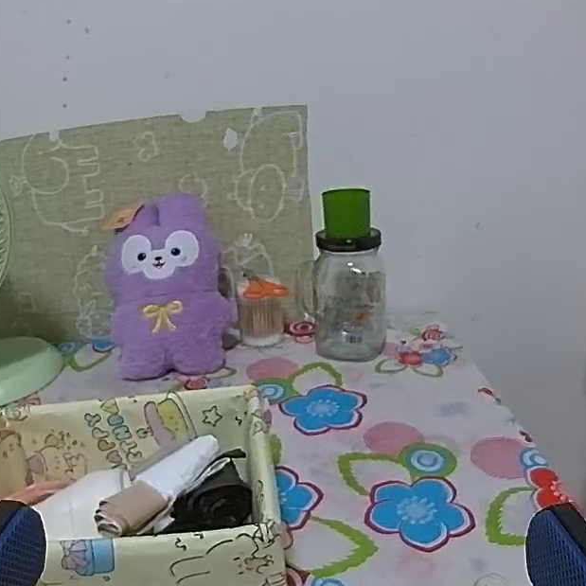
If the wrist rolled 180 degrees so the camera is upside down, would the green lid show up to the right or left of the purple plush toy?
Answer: left
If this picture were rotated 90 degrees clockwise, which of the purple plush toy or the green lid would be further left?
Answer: the purple plush toy
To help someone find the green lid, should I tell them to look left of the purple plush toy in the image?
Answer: no
